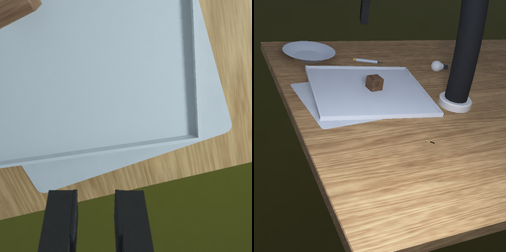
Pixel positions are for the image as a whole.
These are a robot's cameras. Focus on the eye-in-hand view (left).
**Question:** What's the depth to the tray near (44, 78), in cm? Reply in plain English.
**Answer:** Its depth is about 33.6cm.

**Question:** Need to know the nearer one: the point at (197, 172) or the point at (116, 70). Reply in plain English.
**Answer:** The point at (116, 70) is the nearer one.

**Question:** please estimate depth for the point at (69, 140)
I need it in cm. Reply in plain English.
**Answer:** Roughly 37.2cm.

